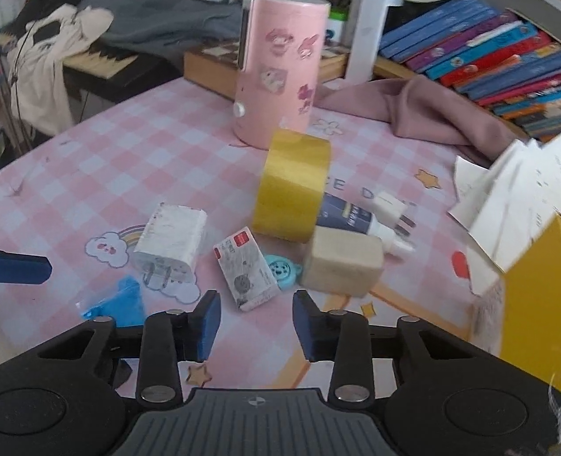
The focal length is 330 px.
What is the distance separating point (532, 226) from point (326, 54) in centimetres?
40.4

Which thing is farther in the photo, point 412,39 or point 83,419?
point 412,39

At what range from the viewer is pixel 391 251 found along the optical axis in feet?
0.87

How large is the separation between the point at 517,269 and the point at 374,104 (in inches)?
13.01

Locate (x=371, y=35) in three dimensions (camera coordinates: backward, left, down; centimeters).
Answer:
(-45.7, -15.5, -31.1)

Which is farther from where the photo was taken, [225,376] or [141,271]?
[141,271]

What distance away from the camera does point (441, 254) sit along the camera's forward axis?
11.23 inches

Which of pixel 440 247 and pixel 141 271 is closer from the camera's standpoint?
pixel 141 271

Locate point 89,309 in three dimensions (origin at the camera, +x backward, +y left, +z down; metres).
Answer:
(-0.181, 0.121, 0.054)

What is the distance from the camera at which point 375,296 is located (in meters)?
0.25

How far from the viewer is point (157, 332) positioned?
0.272 ft

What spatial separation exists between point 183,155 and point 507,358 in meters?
0.33

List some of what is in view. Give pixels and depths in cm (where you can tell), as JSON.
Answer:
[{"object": "white plug", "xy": [391, 206], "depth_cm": 27.9}, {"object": "card box", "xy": [246, 274], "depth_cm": 22.0}, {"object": "yellow cardboard box", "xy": [539, 292]}, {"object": "dark tube", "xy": [347, 215], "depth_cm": 25.2}]

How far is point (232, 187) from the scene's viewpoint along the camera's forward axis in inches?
11.91

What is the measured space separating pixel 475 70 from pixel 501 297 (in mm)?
450

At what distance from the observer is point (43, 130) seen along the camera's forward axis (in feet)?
1.84

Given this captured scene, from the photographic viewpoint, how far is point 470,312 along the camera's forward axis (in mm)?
247

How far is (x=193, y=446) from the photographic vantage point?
0.132 ft
